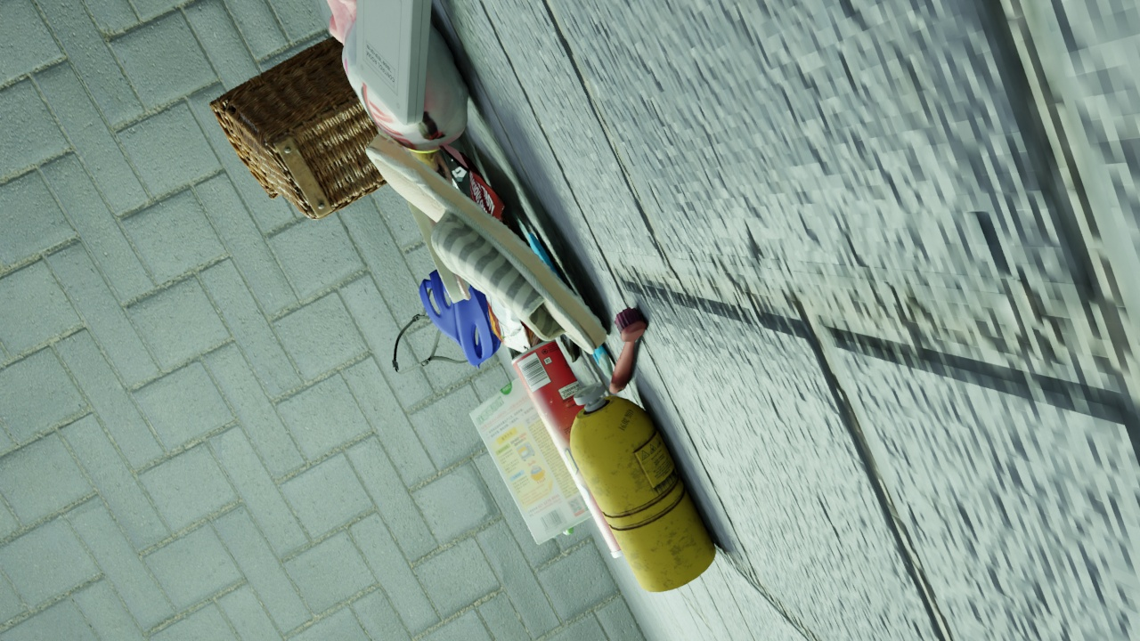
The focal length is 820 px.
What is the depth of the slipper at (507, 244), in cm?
66.9
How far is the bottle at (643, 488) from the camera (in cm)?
64.9
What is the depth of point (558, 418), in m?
0.778
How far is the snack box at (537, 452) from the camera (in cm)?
88.3
